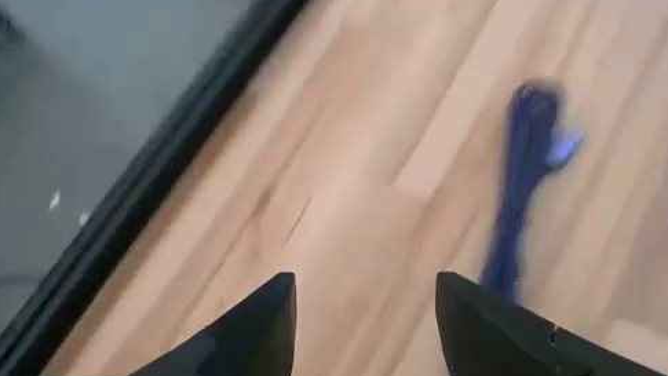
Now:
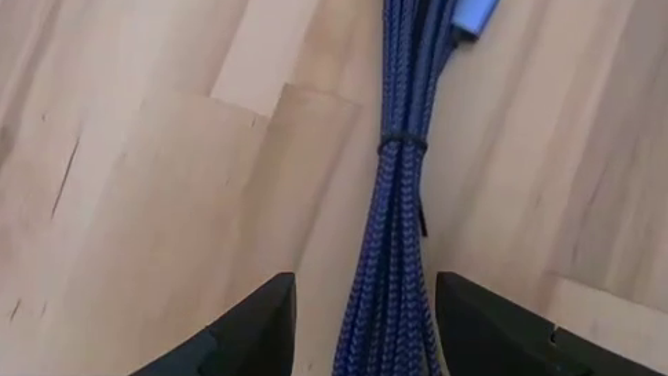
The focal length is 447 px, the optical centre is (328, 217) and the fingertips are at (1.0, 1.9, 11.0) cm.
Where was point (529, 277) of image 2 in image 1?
[591, 317]
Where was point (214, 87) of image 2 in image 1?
[395, 181]
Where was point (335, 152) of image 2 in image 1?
[465, 228]
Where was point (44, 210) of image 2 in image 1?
[282, 237]
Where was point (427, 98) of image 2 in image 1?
[530, 191]
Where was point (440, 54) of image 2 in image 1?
[537, 172]
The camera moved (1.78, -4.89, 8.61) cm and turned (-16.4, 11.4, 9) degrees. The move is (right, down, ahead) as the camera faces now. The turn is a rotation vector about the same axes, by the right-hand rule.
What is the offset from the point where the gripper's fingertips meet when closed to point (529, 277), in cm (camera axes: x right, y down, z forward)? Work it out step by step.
In image 1: (591, 317)
Lens distortion: small
Without the rotation = (591, 317) rotated by (16.4, -11.4, -9) degrees = (482, 153)
Parallax in y = 153 − 277 = -124 px
Pixels from centre = 153 − 217 = -64 px
Depth = (focal length × move down − pixels from centre × move ahead) / parallax = (447 × (-4.89) − (-64) × 8.61) / (-124) = (-2185.83 − (-551.04)) / (-124) = -1634.79 / (-124) = 13.2 cm
Right of the camera = (x − centre x) × depth / focal length = (529 − 328) × 13.2 / 447 = 5.9 cm
Down from the camera = (y − centre y) × depth / focal length = (277 − 217) × 13.2 / 447 = 1.8 cm
Offset = (right, down, depth) − fingertips = (5.9, 1.8, 13.2) − (1.0, 1.9, 11.0) = (4.9, -0.1, 2.2) cm
Between the fingers? no
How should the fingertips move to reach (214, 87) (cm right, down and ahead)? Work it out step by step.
In image 1: (395, 181)
Lens distortion: small
Without the rotation = (395, 181) rotated by (16.4, -11.4, -9) degrees = (289, 43)
Parallax in x = 289 − 214 = 75 px
Pixels from centre = 289 − 328 = -39 px
Depth = (focal length × move right − pixels from centre × move ahead) / parallax = (447 × 1.78 − (-39) × 8.61) / 75 = (795.66 − (-335.79)) / 75 = 1131.45 / 75 = 15.1 cm
Right of the camera = (x − centre x) × depth / focal length = (214 − 328) × 15.1 / 447 = -3.9 cm
Down from the camera = (y − centre y) × depth / focal length = (87 − 217) × 15.1 / 447 = -4.4 cm
Offset = (right, down, depth) − fingertips = (-3.9, -4.4, 15.1) − (1.0, 1.9, 11.0) = (-4.9, -6.3, 4.1) cm
Between the fingers? no
